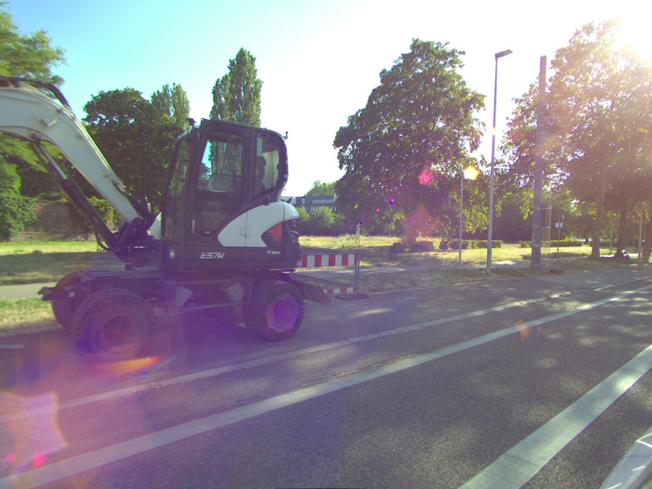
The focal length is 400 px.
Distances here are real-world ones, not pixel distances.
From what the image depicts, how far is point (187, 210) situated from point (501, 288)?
384 inches

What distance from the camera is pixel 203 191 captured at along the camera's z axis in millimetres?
5037

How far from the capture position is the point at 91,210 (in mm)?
5034

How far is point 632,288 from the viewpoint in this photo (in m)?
13.2

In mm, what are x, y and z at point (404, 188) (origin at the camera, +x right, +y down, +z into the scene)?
(5693, -3940, 29402)

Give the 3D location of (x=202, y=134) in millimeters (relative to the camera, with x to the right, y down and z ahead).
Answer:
(-1518, -1301, 4958)

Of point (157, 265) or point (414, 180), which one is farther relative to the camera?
point (414, 180)

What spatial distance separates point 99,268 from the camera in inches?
209

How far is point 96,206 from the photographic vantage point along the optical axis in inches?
202

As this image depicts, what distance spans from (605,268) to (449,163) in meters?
14.8

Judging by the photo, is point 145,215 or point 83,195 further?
point 145,215

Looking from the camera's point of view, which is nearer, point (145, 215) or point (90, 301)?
point (90, 301)

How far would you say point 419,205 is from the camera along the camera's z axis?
28125 millimetres

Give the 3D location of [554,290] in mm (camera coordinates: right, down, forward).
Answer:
(6564, 1282, 11666)

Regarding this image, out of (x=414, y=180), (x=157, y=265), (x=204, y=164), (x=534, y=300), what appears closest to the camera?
(x=204, y=164)

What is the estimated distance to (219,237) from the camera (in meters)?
5.15

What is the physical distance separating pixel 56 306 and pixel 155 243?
62.0 inches

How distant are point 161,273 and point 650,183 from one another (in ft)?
113

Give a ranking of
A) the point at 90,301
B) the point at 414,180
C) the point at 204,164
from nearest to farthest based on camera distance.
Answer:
the point at 90,301 → the point at 204,164 → the point at 414,180

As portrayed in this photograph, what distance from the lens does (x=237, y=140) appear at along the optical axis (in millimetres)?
5211

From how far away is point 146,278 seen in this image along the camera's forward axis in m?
5.17

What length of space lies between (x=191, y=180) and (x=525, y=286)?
11071 millimetres

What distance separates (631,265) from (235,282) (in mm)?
26324
